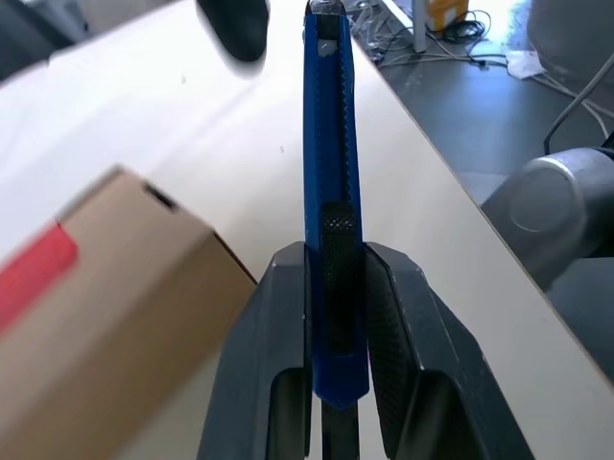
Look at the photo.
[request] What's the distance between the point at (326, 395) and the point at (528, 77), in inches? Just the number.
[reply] 52.6
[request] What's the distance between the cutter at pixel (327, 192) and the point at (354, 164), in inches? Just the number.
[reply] 0.5
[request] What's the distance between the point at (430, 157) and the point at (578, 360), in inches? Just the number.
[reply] 6.1
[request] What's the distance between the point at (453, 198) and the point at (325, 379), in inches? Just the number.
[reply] 7.4
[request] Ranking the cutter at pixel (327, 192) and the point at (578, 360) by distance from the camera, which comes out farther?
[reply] point at (578, 360)
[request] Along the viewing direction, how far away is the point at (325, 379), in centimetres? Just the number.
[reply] 8.7
